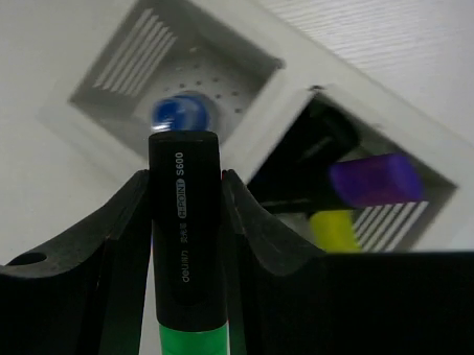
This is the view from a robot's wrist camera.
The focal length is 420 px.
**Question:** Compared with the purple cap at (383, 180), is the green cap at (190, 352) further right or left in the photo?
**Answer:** left

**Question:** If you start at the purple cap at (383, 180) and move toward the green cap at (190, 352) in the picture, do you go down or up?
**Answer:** down

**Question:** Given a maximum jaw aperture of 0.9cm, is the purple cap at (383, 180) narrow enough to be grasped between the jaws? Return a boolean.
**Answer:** false

